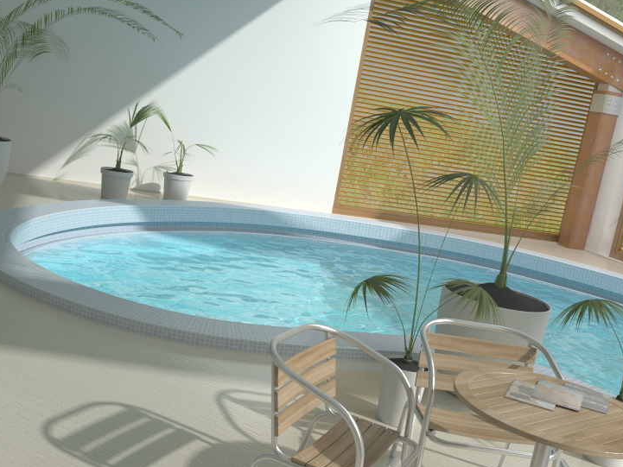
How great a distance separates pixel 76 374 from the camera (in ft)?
13.2

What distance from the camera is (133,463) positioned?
126 inches

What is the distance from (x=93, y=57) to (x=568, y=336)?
6.81m

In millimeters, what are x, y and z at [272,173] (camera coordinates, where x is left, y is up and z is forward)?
(570, 881, 11170)

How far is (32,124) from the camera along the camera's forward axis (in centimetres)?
1003

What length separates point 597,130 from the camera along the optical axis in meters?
12.3

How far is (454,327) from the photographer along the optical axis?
4627 mm

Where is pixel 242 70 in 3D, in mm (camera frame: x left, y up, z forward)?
(971, 2285, 10716)

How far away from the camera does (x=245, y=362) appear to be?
4.66m

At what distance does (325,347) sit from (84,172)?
26.2 ft

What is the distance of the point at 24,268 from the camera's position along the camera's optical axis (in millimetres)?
5503

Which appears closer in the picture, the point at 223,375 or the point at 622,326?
the point at 223,375

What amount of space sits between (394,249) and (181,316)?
6317 mm

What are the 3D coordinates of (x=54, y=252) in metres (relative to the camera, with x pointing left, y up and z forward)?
(2.54, -0.19, 7.47)

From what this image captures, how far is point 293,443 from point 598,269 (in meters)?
7.75

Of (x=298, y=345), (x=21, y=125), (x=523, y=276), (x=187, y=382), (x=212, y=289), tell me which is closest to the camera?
(x=187, y=382)

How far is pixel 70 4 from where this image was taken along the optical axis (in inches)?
388

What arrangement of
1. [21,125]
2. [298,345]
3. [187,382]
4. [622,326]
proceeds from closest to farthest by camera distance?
[187,382] → [298,345] → [622,326] → [21,125]

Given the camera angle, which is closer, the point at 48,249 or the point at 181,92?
the point at 48,249

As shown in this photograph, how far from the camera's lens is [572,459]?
414 centimetres

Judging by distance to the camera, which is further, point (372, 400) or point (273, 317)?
point (273, 317)

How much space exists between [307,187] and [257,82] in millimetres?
1706

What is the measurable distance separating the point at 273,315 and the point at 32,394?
320 cm
